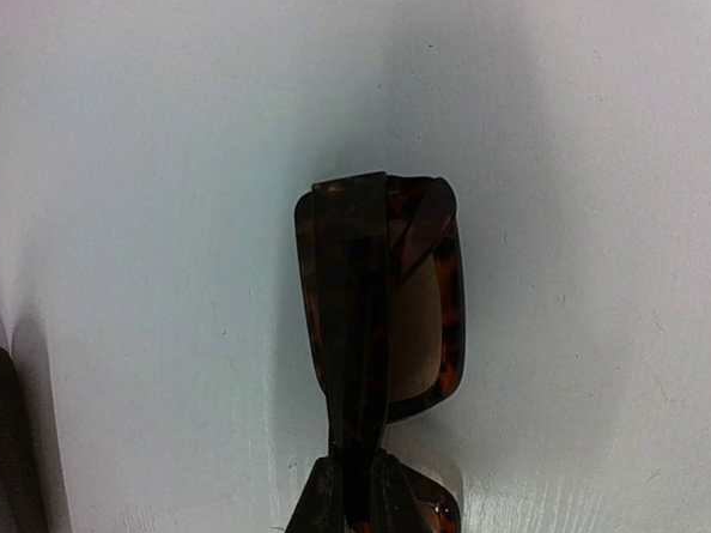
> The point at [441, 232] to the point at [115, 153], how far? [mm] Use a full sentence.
The real-world distance between the point at [441, 232] and the point at [115, 153] is approximately 135mm.
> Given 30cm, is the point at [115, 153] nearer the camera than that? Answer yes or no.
yes
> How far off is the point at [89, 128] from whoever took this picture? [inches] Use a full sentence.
Measured from the camera, the point at [89, 128] is 5.9in away.
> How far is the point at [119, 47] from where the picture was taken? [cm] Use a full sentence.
The distance from the camera to the point at [119, 47] is 14.8cm.
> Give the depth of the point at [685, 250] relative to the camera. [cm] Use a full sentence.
The point at [685, 250] lies at roughly 9.4cm from the camera.
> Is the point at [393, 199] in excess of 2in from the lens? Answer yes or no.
yes
